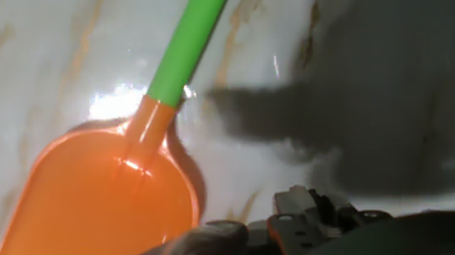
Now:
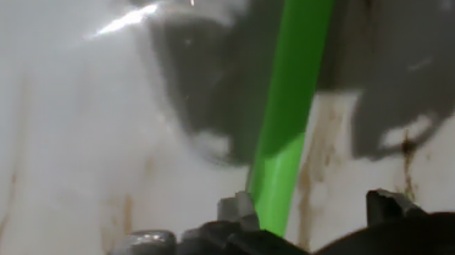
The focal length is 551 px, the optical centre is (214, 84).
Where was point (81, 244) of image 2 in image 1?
[54, 23]
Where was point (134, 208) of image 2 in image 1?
[103, 4]
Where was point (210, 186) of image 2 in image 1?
[164, 2]
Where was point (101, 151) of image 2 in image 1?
out of view
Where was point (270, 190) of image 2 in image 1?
out of view
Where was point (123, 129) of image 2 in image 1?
out of view
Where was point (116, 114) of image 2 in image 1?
out of view
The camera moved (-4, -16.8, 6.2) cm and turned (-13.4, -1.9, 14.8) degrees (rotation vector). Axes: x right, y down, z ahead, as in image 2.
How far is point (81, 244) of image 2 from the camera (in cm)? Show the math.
Same point in image 1: (54, 23)
Lens distortion: small
Without the rotation = (54, 23) rotated by (13.4, 1.9, -14.8) degrees = (39, -67)
Parallax in y = -67 - 244 = -311 px
Pixels from centre = -67 - 84 = -151 px
Depth = (focal length · move down - pixels from centre · move ahead) / parallax = (551 · (-16.8) - (-151) · 6.2) / (-311) = (-9256.8 - (-936.2)) / (-311) = -8320.6 / (-311) = 26.8 cm
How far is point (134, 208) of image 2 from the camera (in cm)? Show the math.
Same point in image 1: (103, 4)
Lens distortion: small
Without the rotation = (103, 4) rotated by (13.4, 1.9, -14.8) degrees = (81, -101)
Parallax in y = -101 - 208 = -309 px
Pixels from centre = -101 - 84 = -185 px
Depth = (focal length · move down - pixels from centre · move ahead) / parallax = (551 · (-16.8) - (-185) · 6.2) / (-309) = (-9256.8 - (-1147)) / (-309) = -8109.8 / (-309) = 26.2 cm
